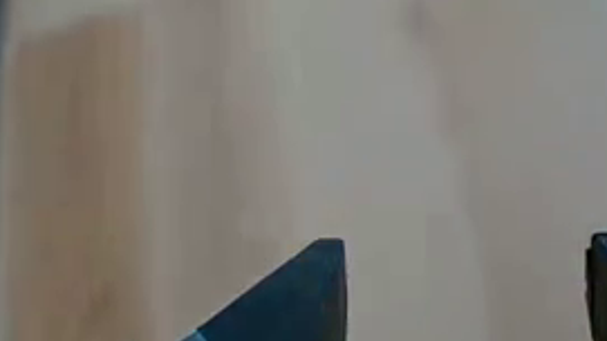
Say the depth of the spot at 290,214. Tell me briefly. The spot at 290,214 appears at a camera distance of 0.196 metres.
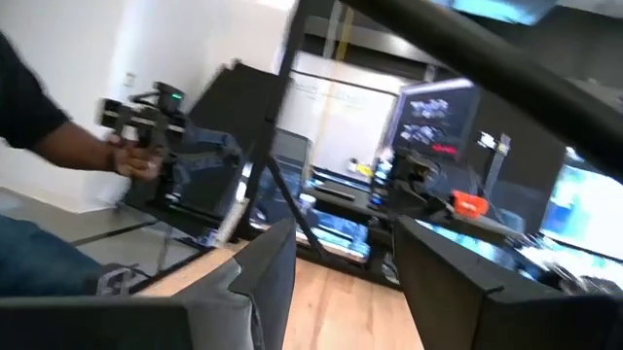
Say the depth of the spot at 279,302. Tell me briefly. The spot at 279,302 appears at a camera distance of 0.080 metres.
